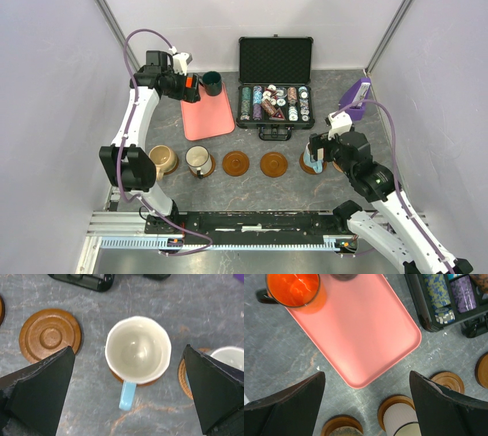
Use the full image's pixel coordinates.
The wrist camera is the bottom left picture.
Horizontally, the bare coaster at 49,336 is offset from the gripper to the left.
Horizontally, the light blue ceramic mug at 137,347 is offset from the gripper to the right.
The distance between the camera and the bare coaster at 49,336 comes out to 35.3 centimetres.
